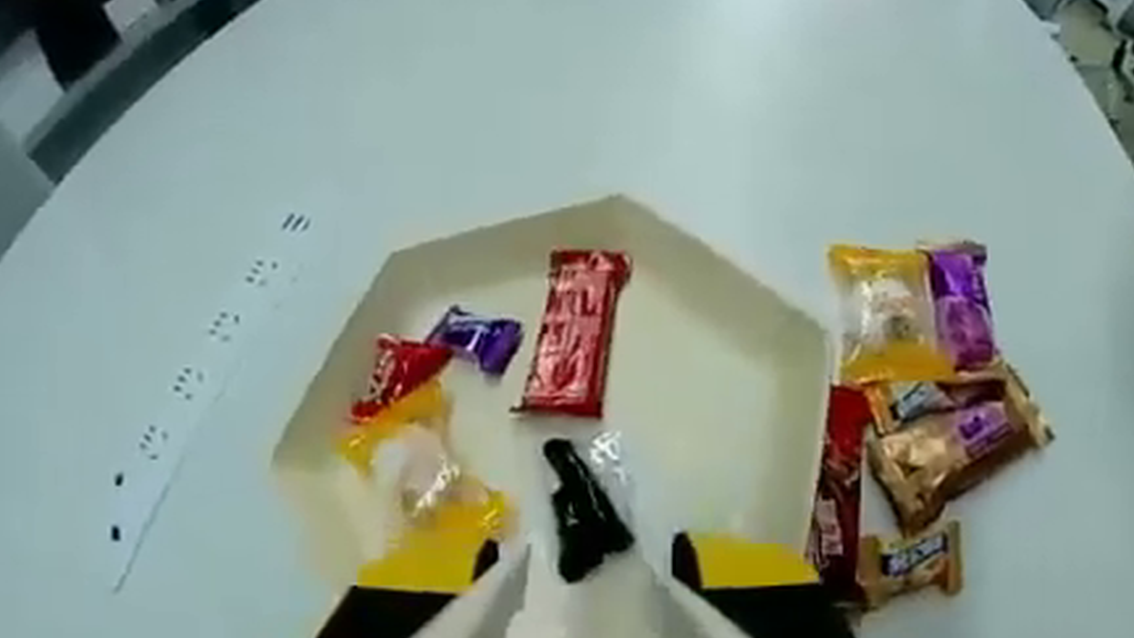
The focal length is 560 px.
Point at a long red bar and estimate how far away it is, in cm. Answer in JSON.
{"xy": [570, 329], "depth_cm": 22.2}
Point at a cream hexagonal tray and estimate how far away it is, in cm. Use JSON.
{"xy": [738, 347], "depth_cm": 21.8}
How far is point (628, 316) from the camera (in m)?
0.24
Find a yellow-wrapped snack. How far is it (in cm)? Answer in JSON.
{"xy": [413, 463], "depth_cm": 18.8}
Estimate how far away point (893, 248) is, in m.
0.25
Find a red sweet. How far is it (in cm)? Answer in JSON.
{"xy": [400, 374], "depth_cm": 22.2}
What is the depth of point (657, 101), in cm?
34.6
